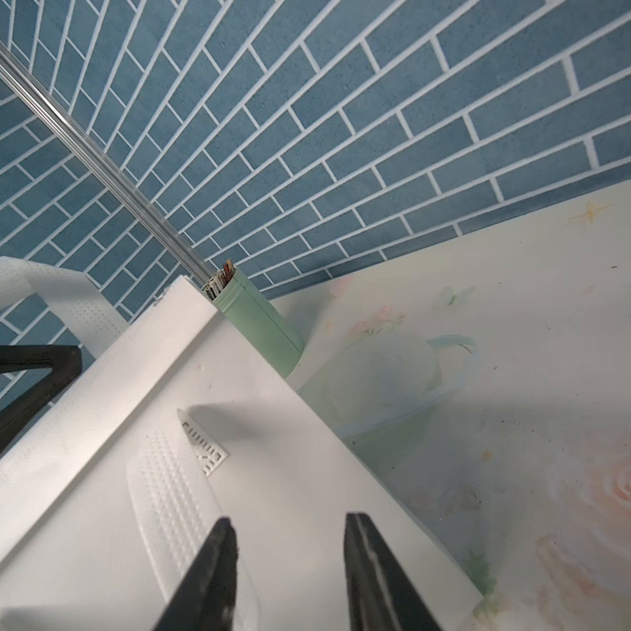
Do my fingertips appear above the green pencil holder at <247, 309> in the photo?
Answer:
no
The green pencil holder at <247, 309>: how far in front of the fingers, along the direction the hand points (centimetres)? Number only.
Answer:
39.8
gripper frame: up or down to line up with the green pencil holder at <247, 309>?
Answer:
down
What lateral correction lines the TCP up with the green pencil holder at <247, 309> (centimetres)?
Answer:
left by 5.3
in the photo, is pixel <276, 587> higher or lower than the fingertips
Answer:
lower
